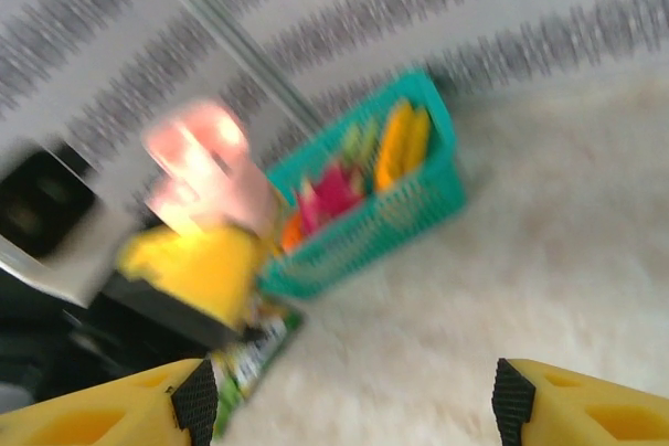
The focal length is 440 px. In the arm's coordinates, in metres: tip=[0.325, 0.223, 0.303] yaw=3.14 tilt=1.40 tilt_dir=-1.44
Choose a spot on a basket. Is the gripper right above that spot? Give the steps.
Basket: at (431, 194)
Where the gripper would land: below the picture
Offset right in the picture ≈ -0.055 m
Offset up in the picture ≈ 0.362 m
Picture right, in the arm's axes = (cos(yaw), sin(yaw)) = (cos(3.14), sin(3.14)) = (-1.000, 0.002)
Picture up, in the arm's axes = (-sin(yaw), cos(yaw)) = (-0.002, -1.000)
Move = offset right · picture right + offset up · picture up = -0.055 · (-1.000, 0.002) + 0.362 · (-0.002, -1.000) = (0.054, -0.362) m
Goal = tip + move = (0.325, 0.223) + (0.054, -0.362) = (0.379, -0.139) m
Distance to move = √(0.054² + (-0.362)²) = 0.366 m
Lined up (within 0.02 m)? 0.366 ≥ 0.02, so no
